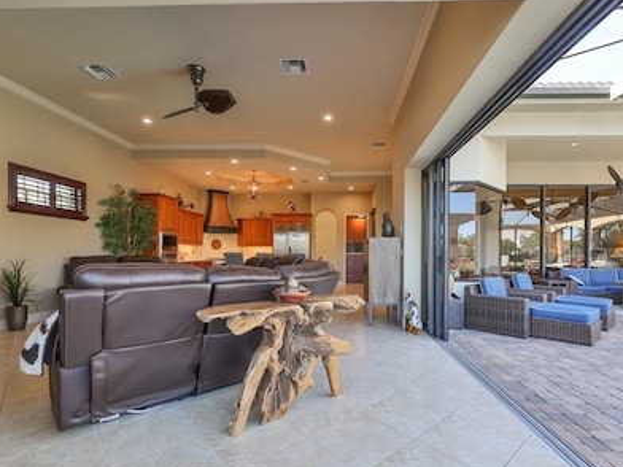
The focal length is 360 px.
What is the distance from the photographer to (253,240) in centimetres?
1105

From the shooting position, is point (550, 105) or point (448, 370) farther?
point (550, 105)

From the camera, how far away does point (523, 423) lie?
7.05 feet

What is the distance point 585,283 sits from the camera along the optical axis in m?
7.46

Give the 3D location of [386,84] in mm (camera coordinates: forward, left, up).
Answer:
(4586, -974, 1842)

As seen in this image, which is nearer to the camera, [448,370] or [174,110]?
[448,370]

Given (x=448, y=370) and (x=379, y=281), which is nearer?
(x=448, y=370)

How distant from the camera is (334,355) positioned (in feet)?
8.06

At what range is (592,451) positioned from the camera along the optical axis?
1.88m

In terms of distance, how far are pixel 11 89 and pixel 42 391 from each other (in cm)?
417

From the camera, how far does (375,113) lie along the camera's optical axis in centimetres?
553

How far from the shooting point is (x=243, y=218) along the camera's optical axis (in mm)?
11206

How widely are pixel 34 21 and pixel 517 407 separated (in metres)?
5.17

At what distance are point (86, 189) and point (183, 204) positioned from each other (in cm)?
297

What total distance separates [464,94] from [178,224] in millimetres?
7274

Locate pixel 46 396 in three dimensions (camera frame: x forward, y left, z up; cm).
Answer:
(273, 196, -123)

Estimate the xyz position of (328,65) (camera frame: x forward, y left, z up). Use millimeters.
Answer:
(4125, -210, 1848)

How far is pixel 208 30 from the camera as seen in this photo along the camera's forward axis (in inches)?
140

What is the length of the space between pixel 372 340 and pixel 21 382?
3.41m

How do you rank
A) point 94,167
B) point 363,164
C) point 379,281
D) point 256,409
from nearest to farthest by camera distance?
point 256,409, point 379,281, point 94,167, point 363,164

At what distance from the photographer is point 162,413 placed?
2.41 meters

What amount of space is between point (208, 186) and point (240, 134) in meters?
4.08

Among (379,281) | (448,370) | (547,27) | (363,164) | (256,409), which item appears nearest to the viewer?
(547,27)
